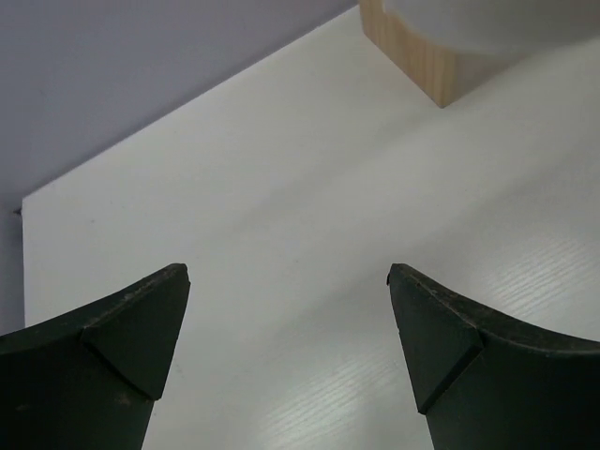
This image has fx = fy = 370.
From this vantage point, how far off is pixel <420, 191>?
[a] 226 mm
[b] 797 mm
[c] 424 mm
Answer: [c] 424 mm
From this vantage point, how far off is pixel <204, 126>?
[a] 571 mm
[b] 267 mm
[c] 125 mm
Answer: [a] 571 mm
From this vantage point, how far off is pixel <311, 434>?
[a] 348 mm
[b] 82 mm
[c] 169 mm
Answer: [a] 348 mm
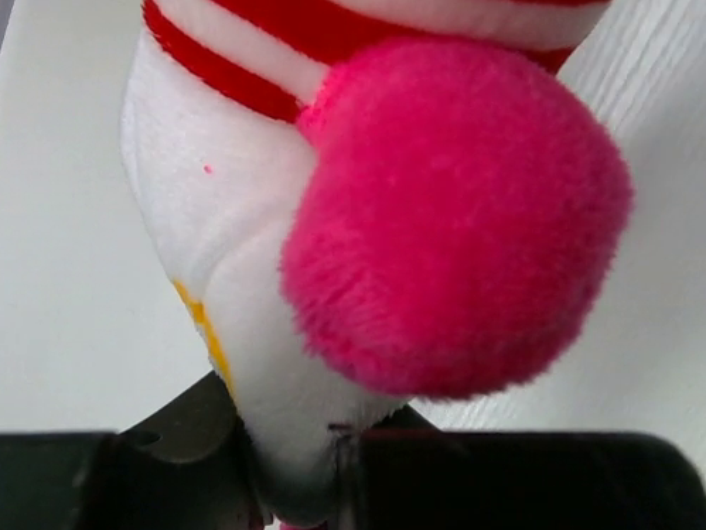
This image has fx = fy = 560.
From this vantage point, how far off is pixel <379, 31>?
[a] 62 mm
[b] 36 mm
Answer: [a] 62 mm
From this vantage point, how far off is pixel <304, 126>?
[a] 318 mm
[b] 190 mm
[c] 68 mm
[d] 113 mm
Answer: [c] 68 mm
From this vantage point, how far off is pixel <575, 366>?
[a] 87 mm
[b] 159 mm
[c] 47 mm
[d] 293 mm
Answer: [d] 293 mm
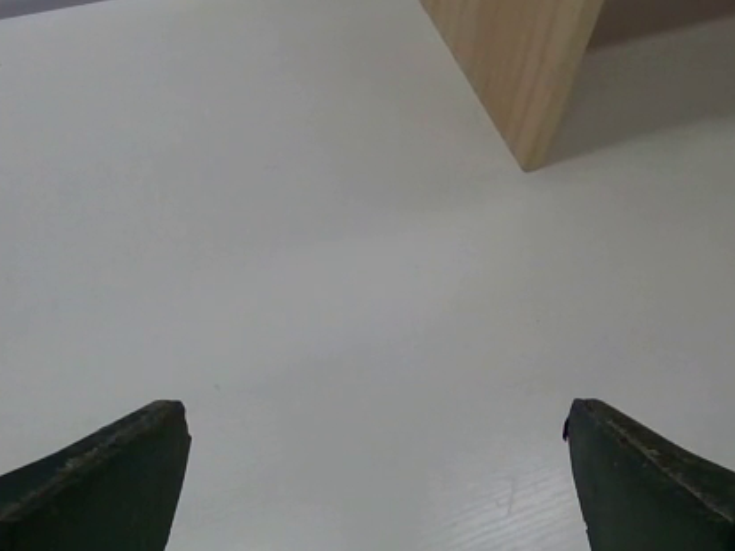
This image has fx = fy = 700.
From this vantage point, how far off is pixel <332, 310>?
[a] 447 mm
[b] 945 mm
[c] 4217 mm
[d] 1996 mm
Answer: [a] 447 mm
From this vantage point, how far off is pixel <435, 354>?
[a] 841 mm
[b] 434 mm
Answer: [b] 434 mm
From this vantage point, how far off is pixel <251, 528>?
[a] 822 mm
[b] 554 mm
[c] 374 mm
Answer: [c] 374 mm
